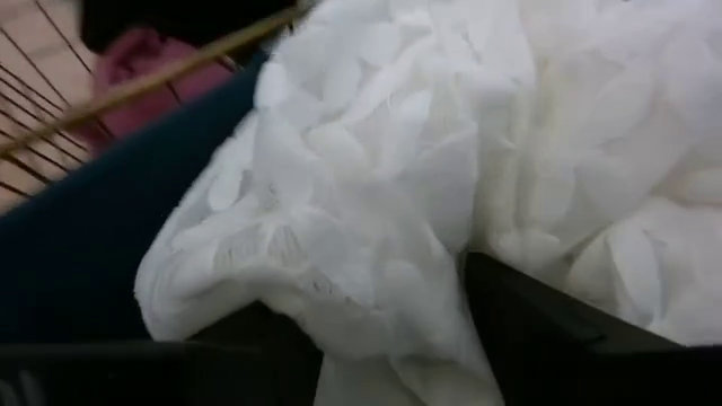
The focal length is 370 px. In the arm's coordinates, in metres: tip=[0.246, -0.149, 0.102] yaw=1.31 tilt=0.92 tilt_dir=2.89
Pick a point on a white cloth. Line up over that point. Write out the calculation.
White cloth: at (451, 135)
Going straight down, the gripper lands at: (397, 266)
Gap right in the picture ≈ 0.010 m
Gap up in the picture ≈ 0.013 m
Picture right, in the arm's axes = (cos(yaw), sin(yaw)) = (cos(1.31), sin(1.31)) = (0.258, 0.966)
Picture up, in the arm's axes = (-sin(yaw), cos(yaw)) = (-0.966, 0.258)
Move = gap right × picture right + gap up × picture up = 0.010 × (0.258, 0.966) + 0.013 × (-0.966, 0.258) = (-0.010, 0.013) m
Goal = tip + move = (0.246, -0.149) + (-0.010, 0.013) = (0.236, -0.136) m
Length of the move = √((-0.010)² + 0.013²) = 0.016 m
Lined up before the move (within 0.02 m)? 0.016 < 0.02, so yes
